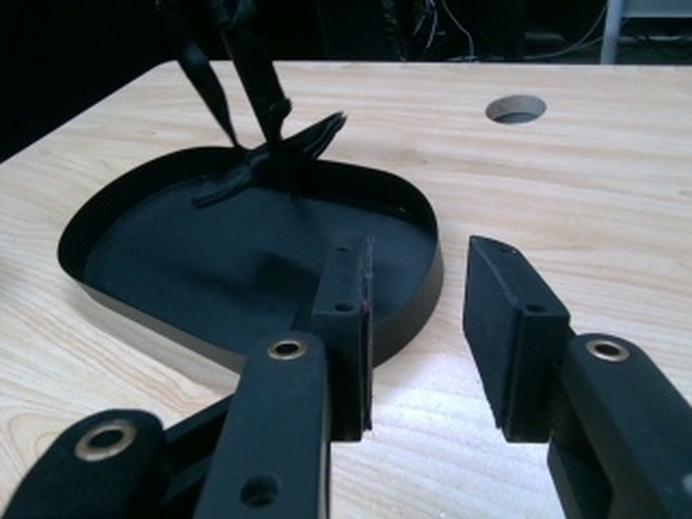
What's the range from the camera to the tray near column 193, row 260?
Approx. 34.7 centimeters

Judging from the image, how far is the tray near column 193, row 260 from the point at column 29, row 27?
Approx. 59.6 centimeters

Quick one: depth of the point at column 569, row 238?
Approx. 27.1 centimeters

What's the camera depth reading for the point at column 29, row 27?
Approx. 70.3 centimeters

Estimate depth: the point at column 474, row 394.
Approx. 21.9 centimeters

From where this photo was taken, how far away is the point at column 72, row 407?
Approx. 27.9 centimeters

